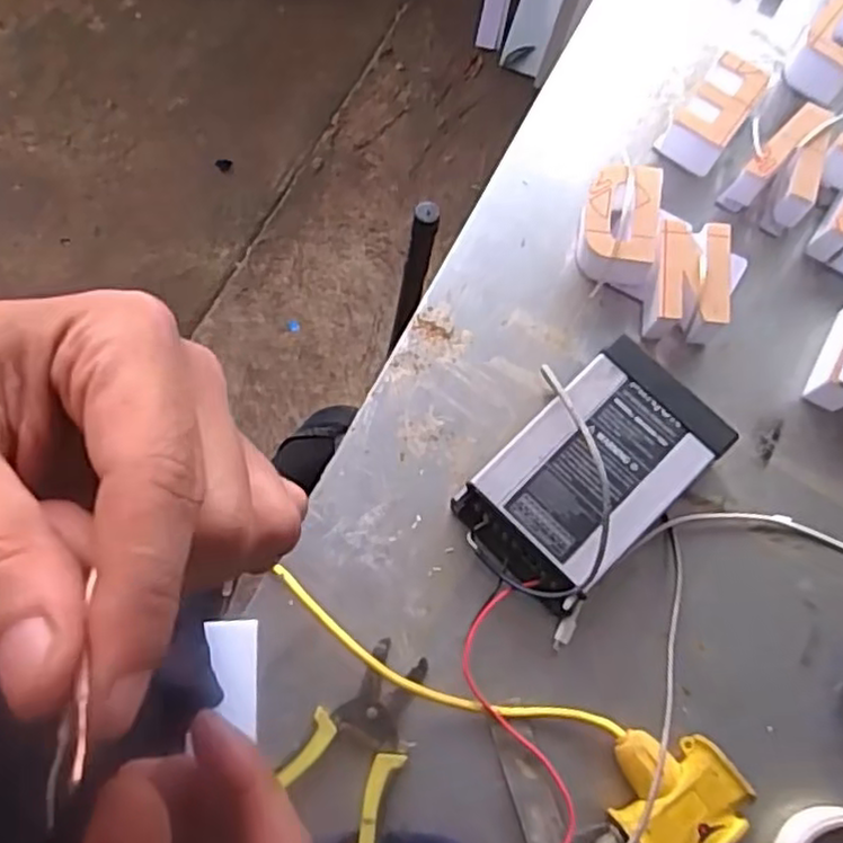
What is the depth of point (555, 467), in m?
0.531
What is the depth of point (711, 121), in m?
0.616
